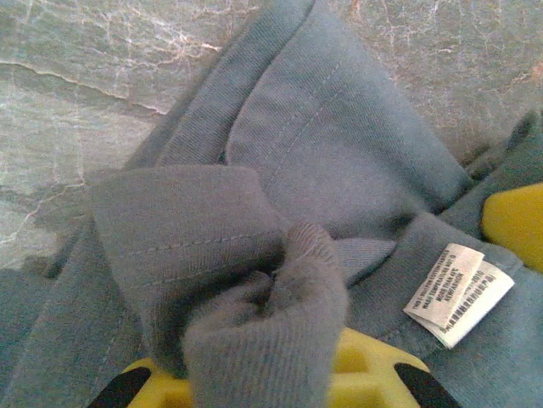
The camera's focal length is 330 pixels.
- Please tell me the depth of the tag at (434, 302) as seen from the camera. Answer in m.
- around 0.094 m
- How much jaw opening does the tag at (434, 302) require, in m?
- around 0.010 m
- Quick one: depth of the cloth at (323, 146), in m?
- around 0.112 m
